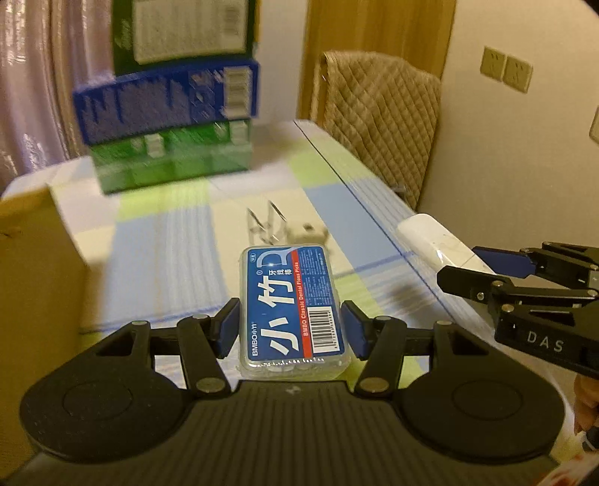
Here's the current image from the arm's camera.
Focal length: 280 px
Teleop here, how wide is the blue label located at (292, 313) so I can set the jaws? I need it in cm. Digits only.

4.4

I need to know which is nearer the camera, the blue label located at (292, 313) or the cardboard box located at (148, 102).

blue label

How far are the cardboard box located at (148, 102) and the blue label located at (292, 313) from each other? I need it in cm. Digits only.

35.5

